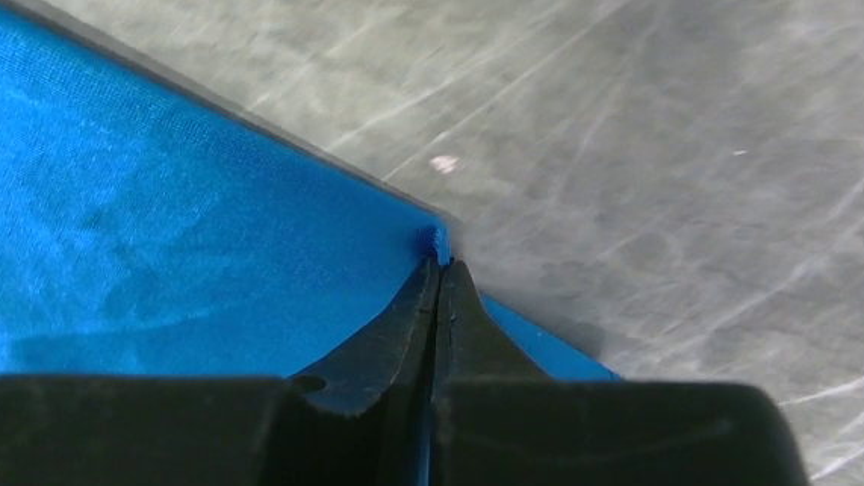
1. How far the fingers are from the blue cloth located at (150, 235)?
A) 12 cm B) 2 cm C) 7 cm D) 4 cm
C
